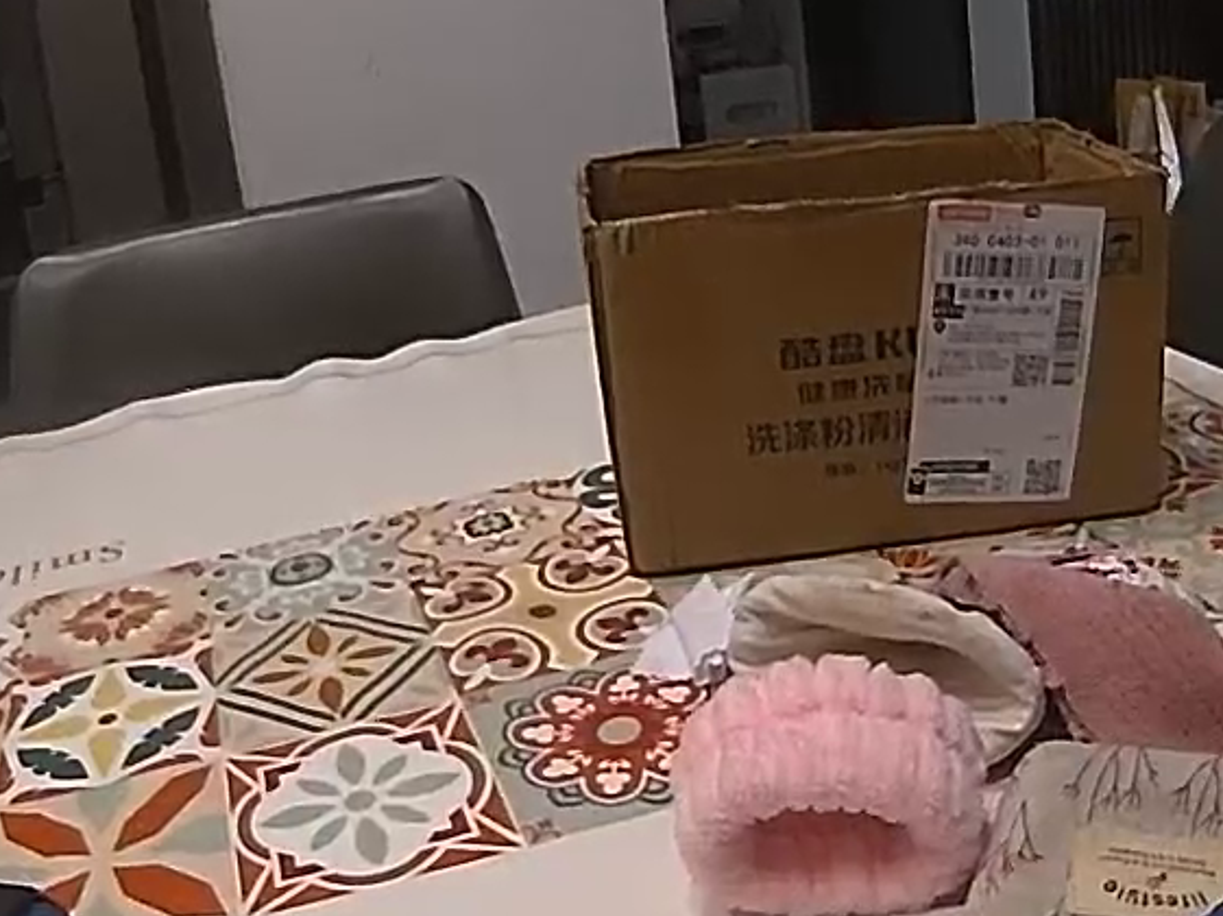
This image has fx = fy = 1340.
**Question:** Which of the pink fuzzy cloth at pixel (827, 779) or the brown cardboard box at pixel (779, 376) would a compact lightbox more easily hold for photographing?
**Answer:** The pink fuzzy cloth

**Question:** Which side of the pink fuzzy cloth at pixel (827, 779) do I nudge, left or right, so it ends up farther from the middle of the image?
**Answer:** Left

